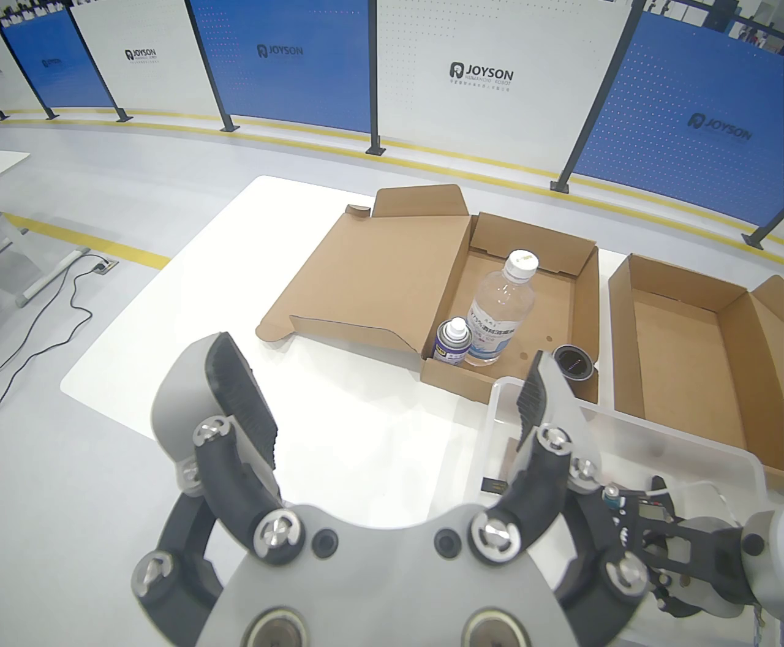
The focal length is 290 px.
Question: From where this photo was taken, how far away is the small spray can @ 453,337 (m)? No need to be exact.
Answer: 0.34 meters or so.

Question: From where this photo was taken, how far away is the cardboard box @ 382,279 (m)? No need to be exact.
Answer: 0.47 meters or so.

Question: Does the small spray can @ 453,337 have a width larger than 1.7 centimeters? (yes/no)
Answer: Yes.

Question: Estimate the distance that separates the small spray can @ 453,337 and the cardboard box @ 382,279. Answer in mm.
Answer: I'd say 179 millimeters.

